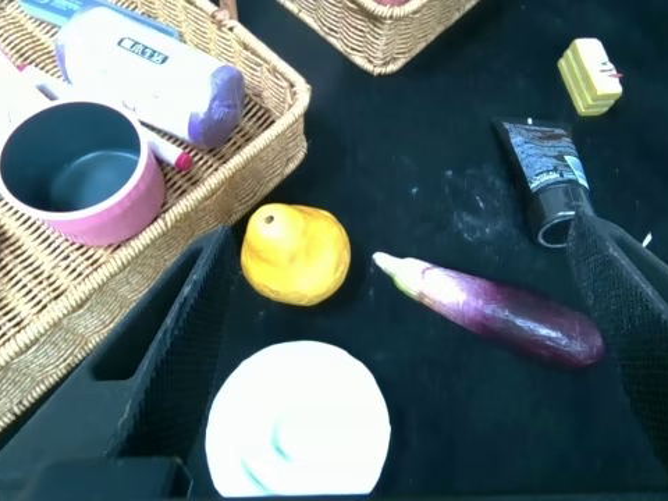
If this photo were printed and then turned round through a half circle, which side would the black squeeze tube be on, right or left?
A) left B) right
A
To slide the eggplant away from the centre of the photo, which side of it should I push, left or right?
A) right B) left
B
